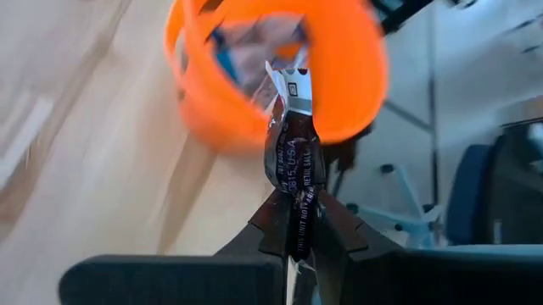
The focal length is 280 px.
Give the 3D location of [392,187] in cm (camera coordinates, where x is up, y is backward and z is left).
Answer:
(-19.9, -165.6, -72.0)

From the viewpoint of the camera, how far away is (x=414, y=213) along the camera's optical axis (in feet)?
5.114

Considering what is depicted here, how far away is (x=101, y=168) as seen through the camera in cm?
20.1

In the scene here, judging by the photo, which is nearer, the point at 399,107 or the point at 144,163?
the point at 144,163

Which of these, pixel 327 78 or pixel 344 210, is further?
pixel 327 78

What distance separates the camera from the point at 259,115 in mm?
141

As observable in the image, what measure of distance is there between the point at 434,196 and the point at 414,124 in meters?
0.522

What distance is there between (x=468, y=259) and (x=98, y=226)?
21.7cm

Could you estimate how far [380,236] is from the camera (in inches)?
2.70

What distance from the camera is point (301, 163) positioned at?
3.59 inches

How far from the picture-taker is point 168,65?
0.805 feet

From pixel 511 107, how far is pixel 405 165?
215.2cm

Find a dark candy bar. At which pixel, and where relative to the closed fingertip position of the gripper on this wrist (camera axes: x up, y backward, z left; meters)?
[295, 165], offset (0.015, 0.018, 0.003)

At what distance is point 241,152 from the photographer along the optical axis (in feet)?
0.841

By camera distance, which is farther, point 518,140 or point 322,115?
point 518,140

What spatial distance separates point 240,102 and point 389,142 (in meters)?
1.795

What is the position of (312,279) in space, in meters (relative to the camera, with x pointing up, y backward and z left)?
(-0.119, -0.262, -0.038)

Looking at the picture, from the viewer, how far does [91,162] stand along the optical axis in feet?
0.651
